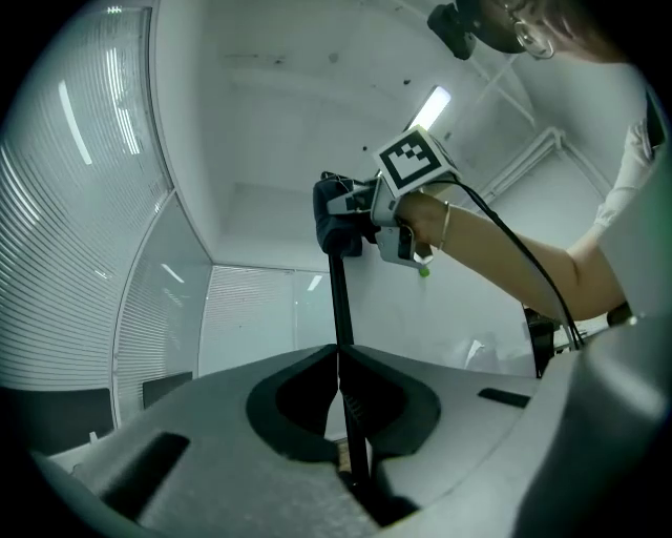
Question: Quick one: depth of the black frame bar at (340, 294)?
1: 23 cm
2: 34 cm
3: 51 cm
4: 15 cm
Answer: 1

Question: checking depth order, the surface at (292, 222) or the surface at (275, 151) nearer the camera?
1: the surface at (275, 151)
2: the surface at (292, 222)
Answer: 1

Question: how far apart the surface at (292, 222) and the black frame bar at (340, 294)
1: 503 cm
2: 136 cm
3: 71 cm
4: 262 cm
Answer: 4

